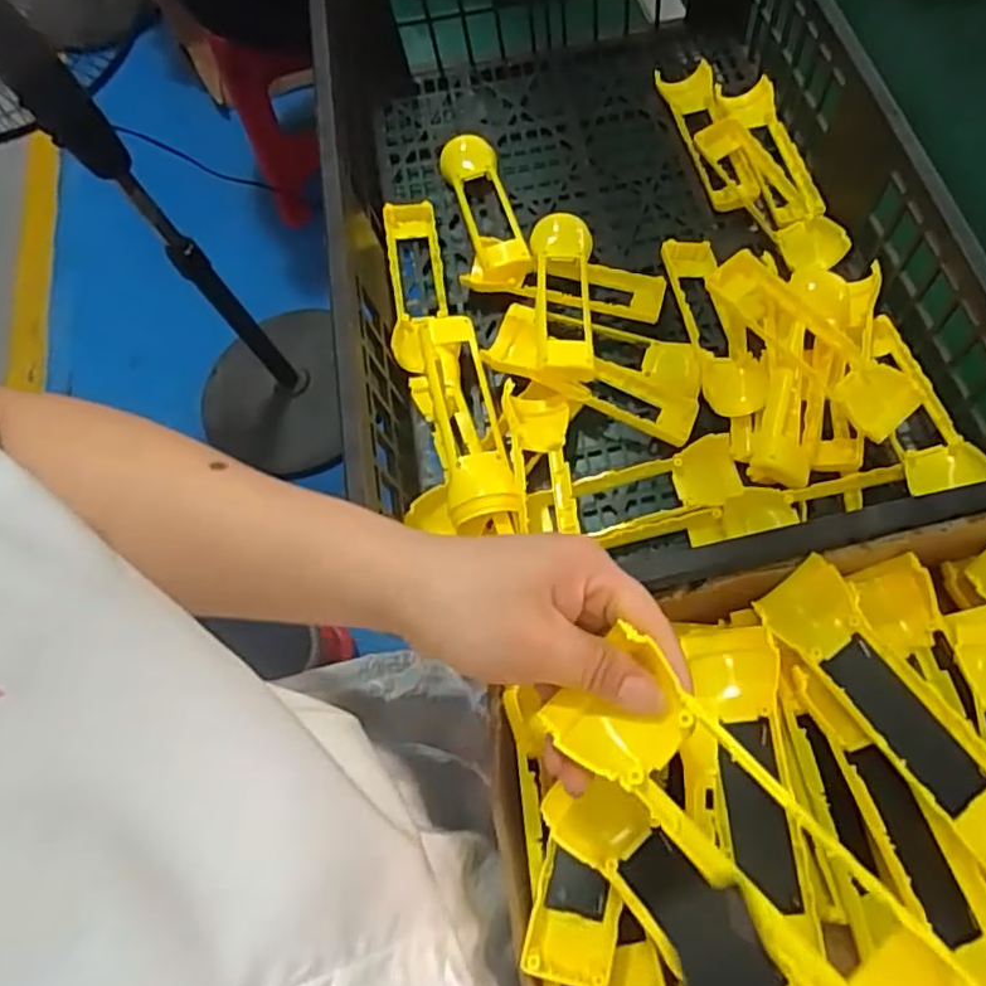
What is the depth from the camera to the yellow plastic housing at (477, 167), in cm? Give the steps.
Edges: (466, 134), (506, 293)
Real span parallel to the image plane ~ 14.4 cm
Apparent span = sqrt((506 - 466)**2 + (293 - 134)**2) = 164 px
Focal length ~ 730 px
Distance = focal length * real span / apparent span = 730 * 14.4 / 164 = 64.1 cm
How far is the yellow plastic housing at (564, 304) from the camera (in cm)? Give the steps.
Edges: (560, 213), (563, 381)
Real span parallel to the image plane ~ 13.4 cm
Apparent span = sqrt((563 - 560)**2 + (381 - 213)**2) = 168 px
Distance = focal length * real span / apparent span = 730 * 13.4 / 168 = 58.2 cm
